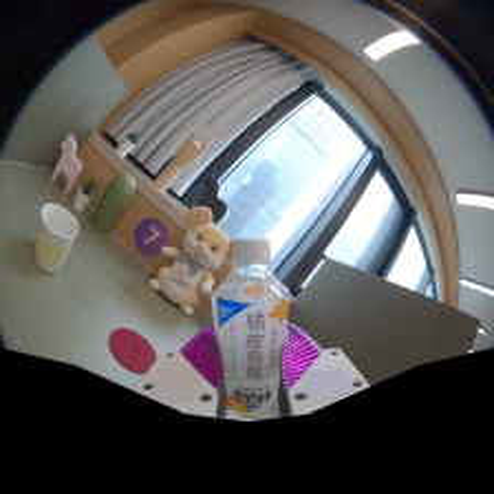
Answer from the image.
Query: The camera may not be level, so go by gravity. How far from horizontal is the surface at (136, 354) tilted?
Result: 1 deg
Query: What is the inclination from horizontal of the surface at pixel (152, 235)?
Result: 90 deg
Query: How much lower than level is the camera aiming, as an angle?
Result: 0 deg
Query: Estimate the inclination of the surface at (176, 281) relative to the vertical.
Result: 13 deg
